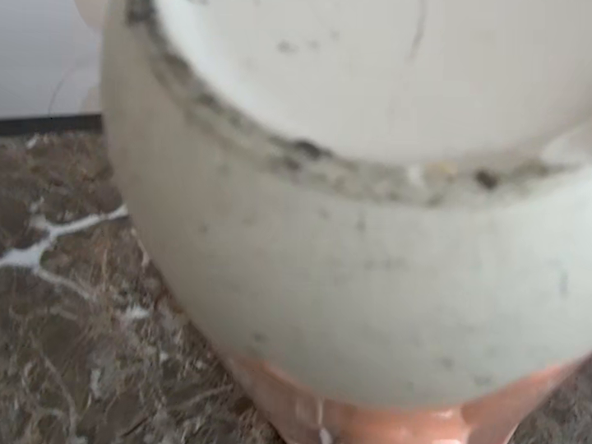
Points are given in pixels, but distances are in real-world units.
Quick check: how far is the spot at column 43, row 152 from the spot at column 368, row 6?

40 cm

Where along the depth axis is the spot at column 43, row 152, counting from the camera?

42 cm

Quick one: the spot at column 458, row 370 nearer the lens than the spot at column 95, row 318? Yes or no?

yes

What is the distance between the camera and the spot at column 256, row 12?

6 cm

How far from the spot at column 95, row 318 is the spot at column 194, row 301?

30 cm

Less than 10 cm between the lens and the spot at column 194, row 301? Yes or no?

yes

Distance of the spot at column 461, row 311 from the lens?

5 cm

